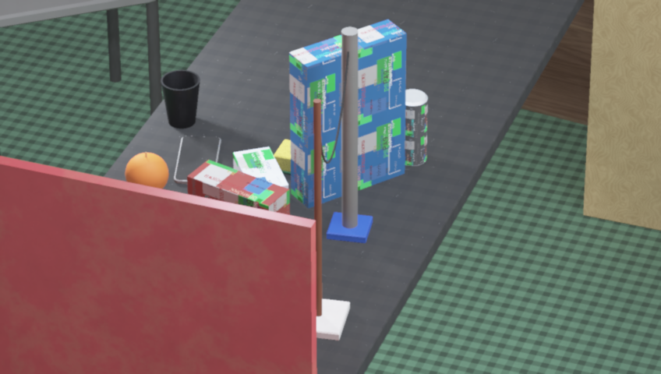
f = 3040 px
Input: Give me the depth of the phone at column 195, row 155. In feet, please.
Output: 17.7 feet
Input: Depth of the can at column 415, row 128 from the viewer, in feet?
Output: 17.5 feet
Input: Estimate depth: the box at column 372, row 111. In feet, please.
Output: 17.2 feet
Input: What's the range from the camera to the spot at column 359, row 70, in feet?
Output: 17.0 feet
